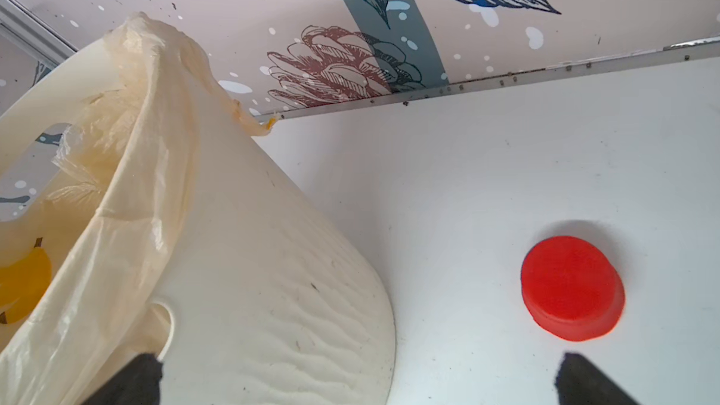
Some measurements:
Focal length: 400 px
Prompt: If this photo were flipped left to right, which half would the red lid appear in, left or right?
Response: left

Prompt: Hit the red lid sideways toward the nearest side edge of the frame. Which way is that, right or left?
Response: right

